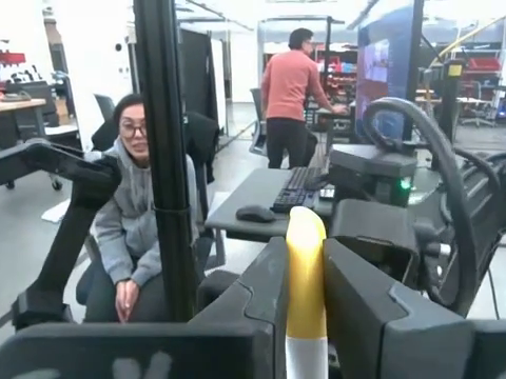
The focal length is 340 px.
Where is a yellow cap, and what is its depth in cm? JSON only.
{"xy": [306, 233], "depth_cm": 10.3}
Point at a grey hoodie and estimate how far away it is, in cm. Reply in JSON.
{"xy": [125, 225], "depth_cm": 128.6}
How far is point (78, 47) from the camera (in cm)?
333.4
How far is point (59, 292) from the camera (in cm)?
54.7
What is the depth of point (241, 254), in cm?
240.9
